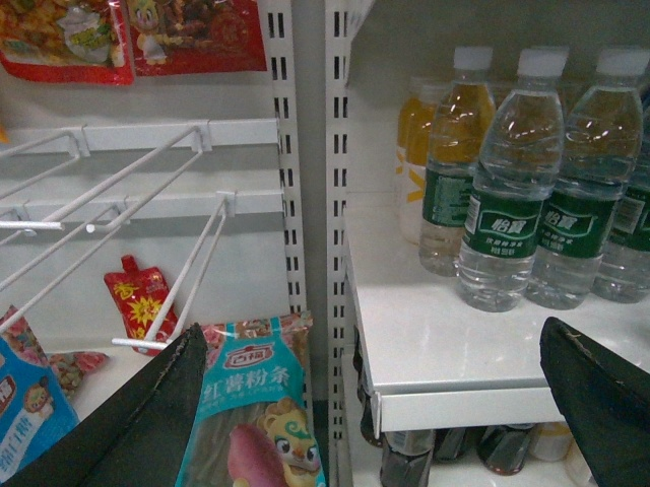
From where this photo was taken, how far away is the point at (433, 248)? Its depth is about 44.0 cm.
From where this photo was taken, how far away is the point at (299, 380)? Its depth is about 58.9 cm.
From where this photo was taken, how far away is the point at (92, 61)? Its depth is about 44.3 cm.
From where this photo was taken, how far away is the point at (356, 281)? Its depth is about 44.3 cm.
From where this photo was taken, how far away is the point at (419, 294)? Its depth is about 41.8 cm.
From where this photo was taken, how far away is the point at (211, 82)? Its depth is about 50.0 cm.
